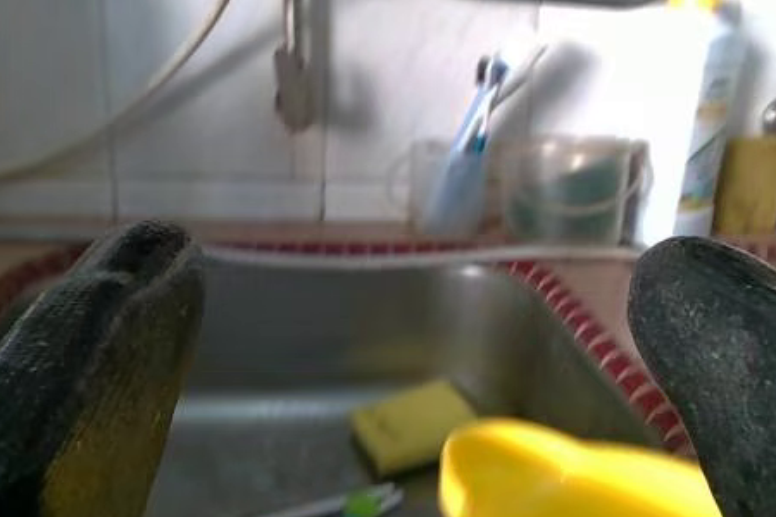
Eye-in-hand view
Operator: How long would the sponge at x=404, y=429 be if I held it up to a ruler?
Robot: ~9.7 centimeters
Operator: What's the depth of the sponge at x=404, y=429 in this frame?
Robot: ~56.4 centimeters
